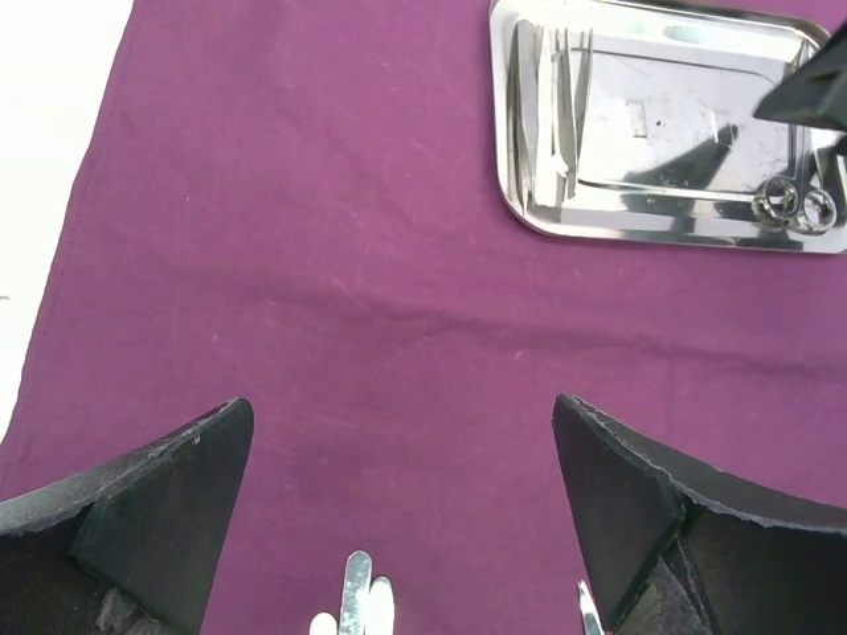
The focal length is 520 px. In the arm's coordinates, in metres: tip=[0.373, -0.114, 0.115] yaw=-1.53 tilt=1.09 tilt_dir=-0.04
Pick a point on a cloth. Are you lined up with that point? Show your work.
Cloth: at (293, 238)
Going straight down, the gripper lands at: (377, 423)
Error right in the image ≈ -0.044 m
Error up in the image ≈ 0.088 m
Image right, in the arm's axes = (cos(yaw), sin(yaw)) = (cos(-1.53), sin(-1.53)) = (0.041, -0.999)
Image up, in the arm's axes = (-sin(yaw), cos(yaw)) = (0.999, 0.041)
Move = error right × image right + error up × image up = -0.044 × (0.041, -0.999) + 0.088 × (0.999, 0.041) = (0.086, 0.048) m
New position = tip + move = (0.373, -0.114) + (0.086, 0.048) = (0.459, -0.066) m
Distance to move = √(0.086² + 0.048²) = 0.098 m
Lined up (within 0.02 m)? 0.098 ≥ 0.02, so no
